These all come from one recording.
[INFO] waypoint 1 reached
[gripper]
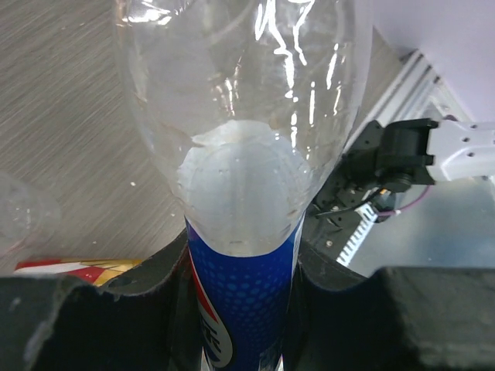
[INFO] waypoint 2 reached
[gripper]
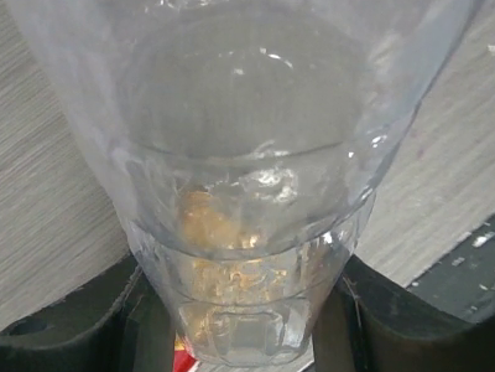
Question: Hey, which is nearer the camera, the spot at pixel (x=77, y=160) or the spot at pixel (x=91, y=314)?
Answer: The spot at pixel (x=91, y=314)

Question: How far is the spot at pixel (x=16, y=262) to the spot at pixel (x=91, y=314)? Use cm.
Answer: 26 centimeters

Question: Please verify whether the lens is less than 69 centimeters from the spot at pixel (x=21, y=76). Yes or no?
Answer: Yes

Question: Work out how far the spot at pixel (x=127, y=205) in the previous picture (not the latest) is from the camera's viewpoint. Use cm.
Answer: 37 centimeters

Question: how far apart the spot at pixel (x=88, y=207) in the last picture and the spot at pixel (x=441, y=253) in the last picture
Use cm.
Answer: 24 centimeters

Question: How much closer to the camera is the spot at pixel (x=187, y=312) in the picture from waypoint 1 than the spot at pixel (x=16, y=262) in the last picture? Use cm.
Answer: 22 centimeters

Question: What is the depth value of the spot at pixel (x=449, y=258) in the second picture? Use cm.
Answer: 35 centimeters

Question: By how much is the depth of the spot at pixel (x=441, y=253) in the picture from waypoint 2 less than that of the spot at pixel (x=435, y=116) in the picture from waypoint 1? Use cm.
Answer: 26 centimeters

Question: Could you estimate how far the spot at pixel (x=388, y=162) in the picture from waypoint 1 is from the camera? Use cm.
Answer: 39 centimeters

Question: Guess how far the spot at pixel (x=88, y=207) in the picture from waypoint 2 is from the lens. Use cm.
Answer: 31 centimeters

